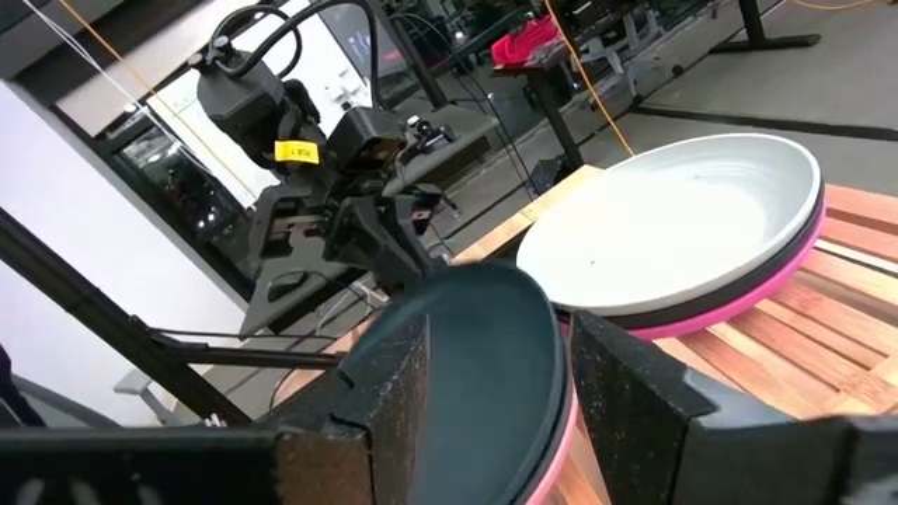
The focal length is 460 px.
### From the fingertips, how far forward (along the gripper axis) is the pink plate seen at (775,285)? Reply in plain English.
Measured along the approach axis, the fingertips are short of the pink plate seen at (775,285) by 122 mm.

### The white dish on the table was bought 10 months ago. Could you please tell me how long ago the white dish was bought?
10 months ago

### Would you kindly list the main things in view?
Plates, robot arm, gripper jaws, wooden table, cables

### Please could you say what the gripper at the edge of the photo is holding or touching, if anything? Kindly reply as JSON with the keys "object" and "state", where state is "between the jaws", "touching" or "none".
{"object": "dark plate", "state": "between the jaws"}

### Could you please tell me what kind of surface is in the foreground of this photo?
A slatted wooden tabletop

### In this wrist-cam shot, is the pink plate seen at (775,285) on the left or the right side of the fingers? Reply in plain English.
To line up with the pink plate seen at (775,285), the gripper must shift right.

